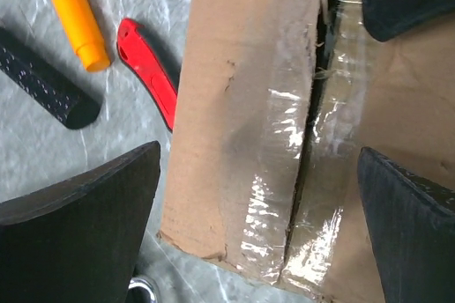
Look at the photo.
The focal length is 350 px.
If the wrist rolled 180 degrees so the camera is upside down, would the knife handle at (68, 104) show up to the right or left of the red utility knife at (141, 52)? Answer: right
One person says the red utility knife at (141, 52) is left of the knife handle at (68, 104) in the camera view; another says right. Which word did the correct person use: right or left? Answer: right
